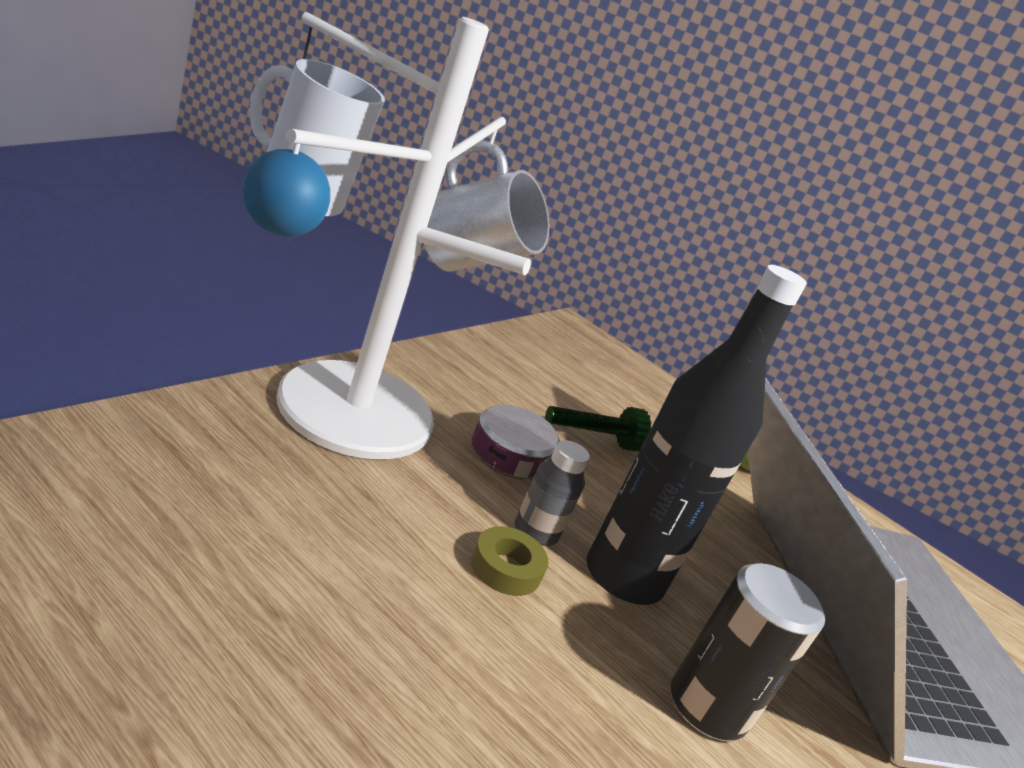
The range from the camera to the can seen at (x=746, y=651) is 0.59 metres.
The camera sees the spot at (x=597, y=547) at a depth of 0.74 metres.
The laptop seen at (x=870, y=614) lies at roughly 0.63 metres from the camera.
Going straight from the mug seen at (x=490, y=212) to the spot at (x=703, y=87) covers 2.64 metres.
